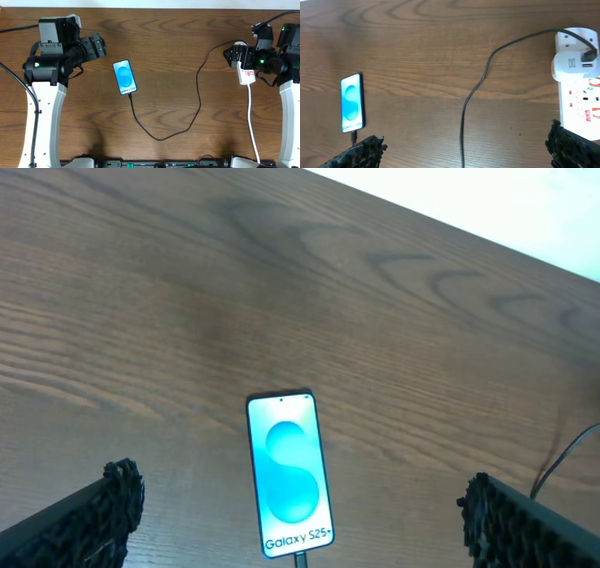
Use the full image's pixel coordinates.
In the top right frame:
Which direction and how far sideways to align the fingertips with the white adapter @ x=573, y=64? Report lengths in centimeters.
=> 19.1 cm to the right
Sideways distance, fingertips to the socket @ x=586, y=103? Report lengths in centimeters.
=> 21.9 cm to the right
How much farther forward along the tool axis is the socket @ x=586, y=103 than the fingertips? Report lengths in centimeters.
=> 17.4 cm
how far in front of the tool tip is the white adapter @ x=573, y=64, along the approach
Report lengths in centimeters.
=> 19.4 cm
